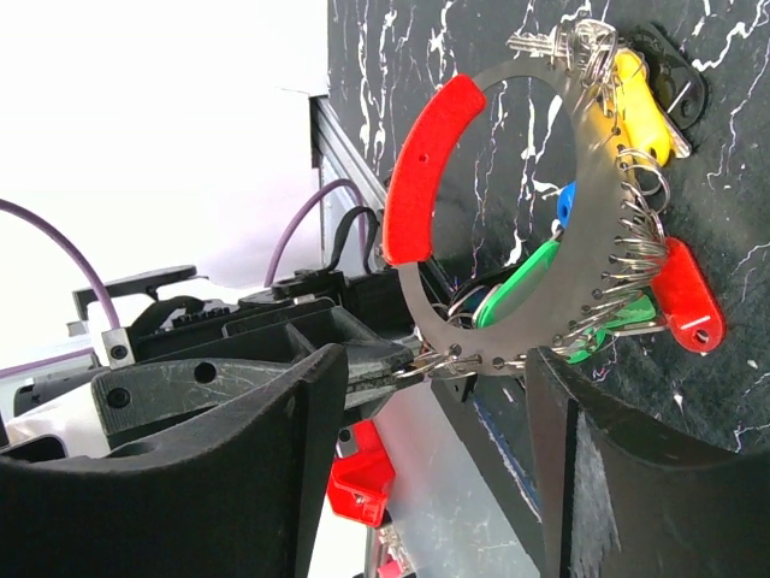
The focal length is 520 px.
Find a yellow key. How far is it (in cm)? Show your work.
Location: (641, 119)
Edge pixels: (616, 55), (659, 164)
Size in the image = sqrt((659 - 616)^2 + (164 - 55)^2) = 117 px
Actual size: about 4.8 cm
Depth = focal length * actual size / size in the image = 520 * 4.8 / 117 = 21.3 cm
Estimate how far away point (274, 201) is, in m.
0.68
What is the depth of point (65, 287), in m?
0.61
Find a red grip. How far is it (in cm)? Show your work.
Location: (457, 102)
Edge pixels: (393, 265), (462, 75)
Size in the image = sqrt((462 - 393)^2 + (265 - 75)^2) = 202 px
Actual size: about 7.5 cm
Depth = focal length * actual size / size in the image = 520 * 7.5 / 202 = 19.3 cm
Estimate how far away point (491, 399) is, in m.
0.40
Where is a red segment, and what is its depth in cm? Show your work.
Location: (362, 476)
Edge pixels: (349, 518), (376, 430)
Size in the image = sqrt((376 - 349)^2 + (518 - 430)^2) = 92 px
Actual size: about 13.0 cm
Depth = focal length * actual size / size in the image = 520 * 13.0 / 92 = 73.5 cm
